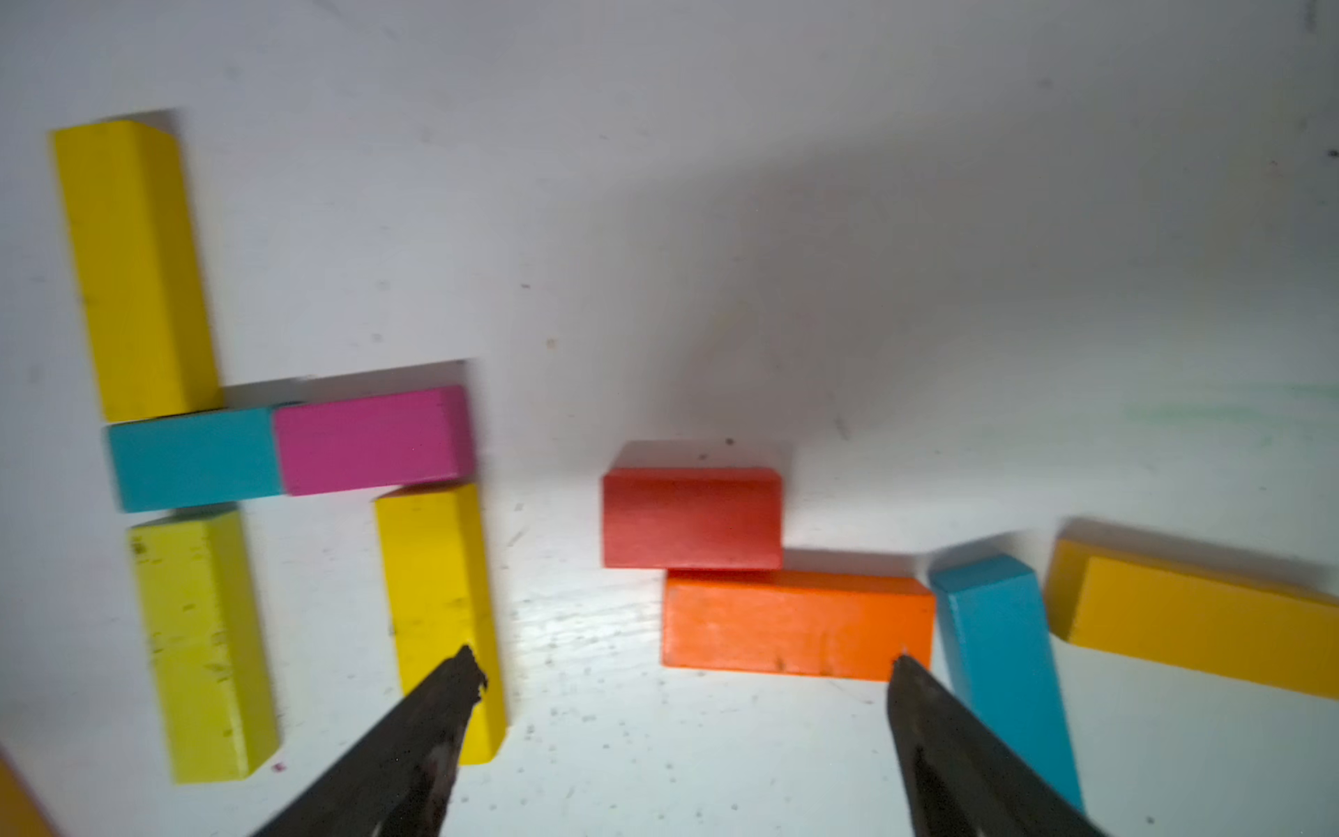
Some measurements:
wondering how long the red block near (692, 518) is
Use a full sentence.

The longest visible dimension of the red block near (692, 518) is 6 cm.

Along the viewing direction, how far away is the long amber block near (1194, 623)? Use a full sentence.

The camera is separated from the long amber block near (1194, 623) by 15 cm.

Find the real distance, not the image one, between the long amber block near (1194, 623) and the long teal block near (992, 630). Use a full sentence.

The actual distance between the long amber block near (1194, 623) and the long teal block near (992, 630) is close to 6 cm.

